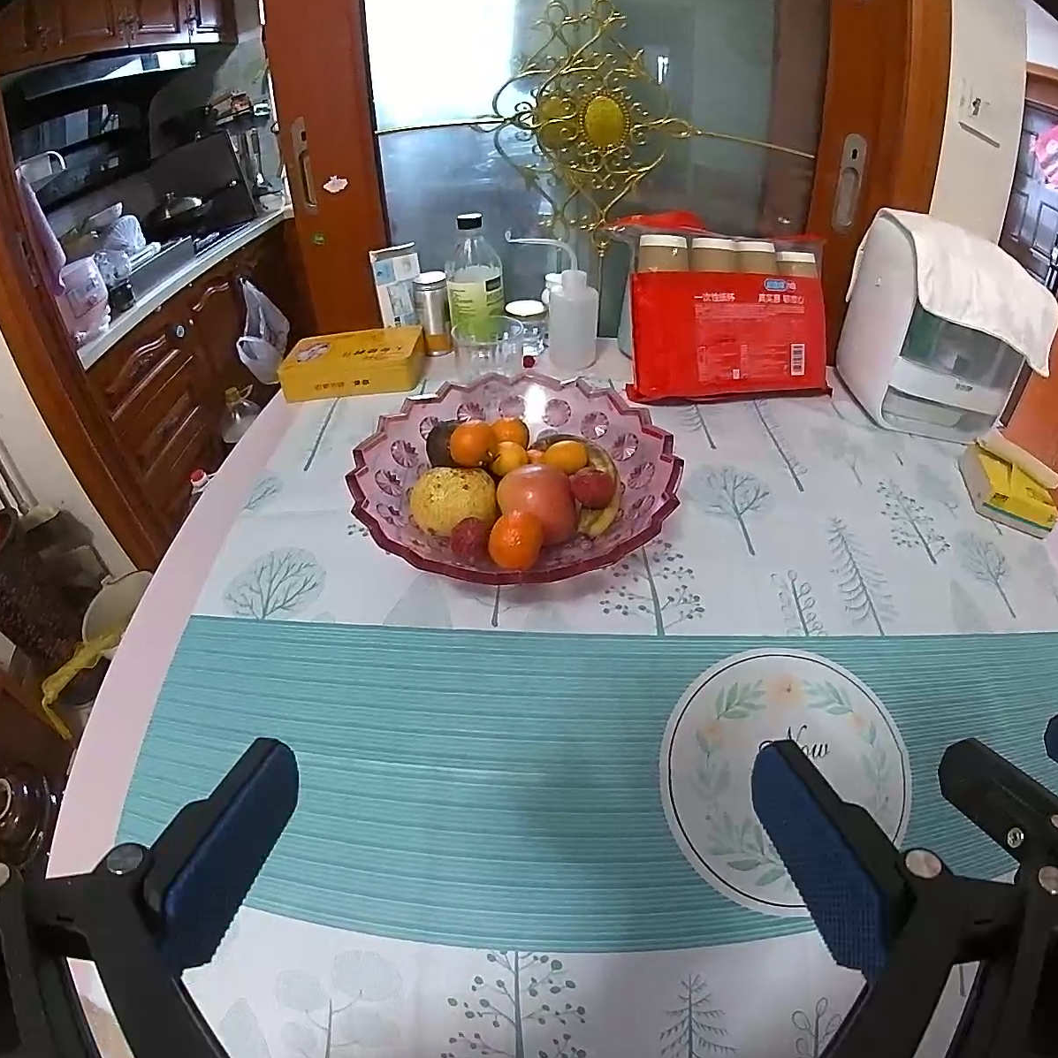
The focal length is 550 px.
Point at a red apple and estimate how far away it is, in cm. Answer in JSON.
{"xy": [538, 491], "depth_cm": 42.0}
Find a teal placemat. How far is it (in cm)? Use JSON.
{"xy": [479, 779], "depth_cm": 34.3}
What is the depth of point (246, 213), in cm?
153.5
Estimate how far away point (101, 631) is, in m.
1.156
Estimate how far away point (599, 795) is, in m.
0.333
